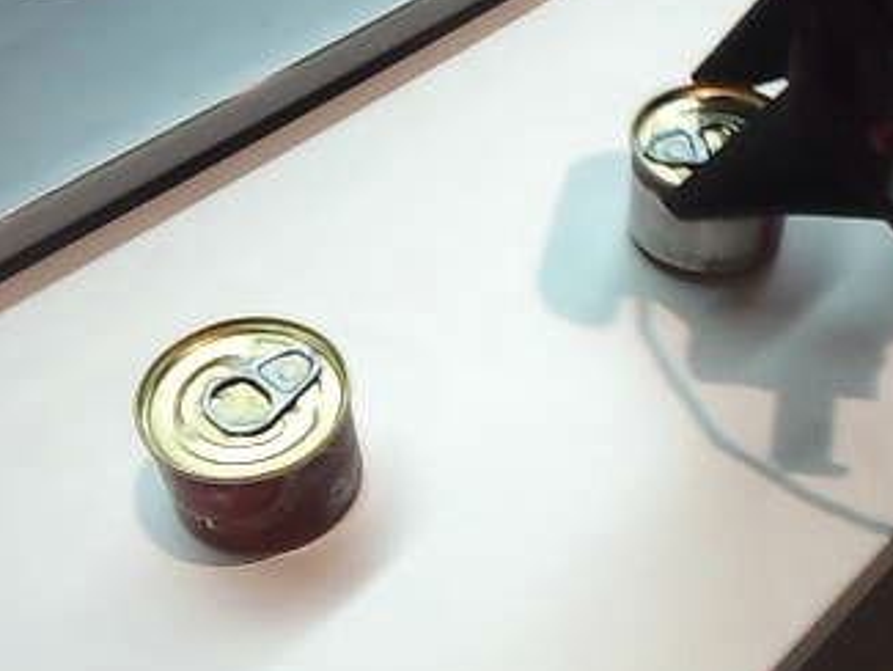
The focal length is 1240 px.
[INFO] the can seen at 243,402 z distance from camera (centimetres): 32.1
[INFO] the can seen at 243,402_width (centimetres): 5.0
